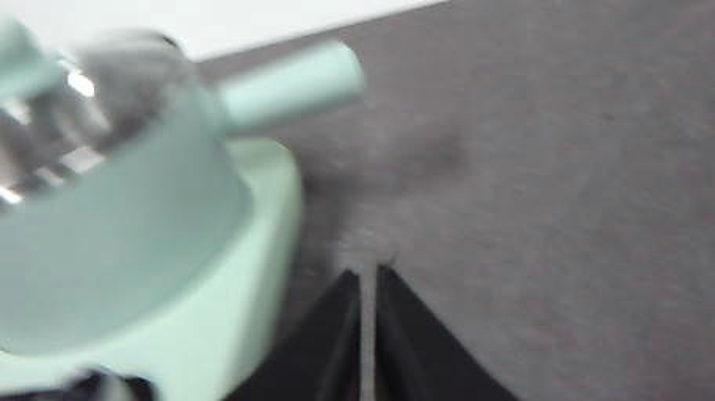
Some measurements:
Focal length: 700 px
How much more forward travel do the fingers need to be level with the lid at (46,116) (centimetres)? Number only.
21.8

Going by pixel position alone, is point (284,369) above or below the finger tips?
below

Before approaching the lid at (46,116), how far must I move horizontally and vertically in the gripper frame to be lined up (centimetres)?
15.4 left, then 4.9 down

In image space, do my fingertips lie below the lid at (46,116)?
yes

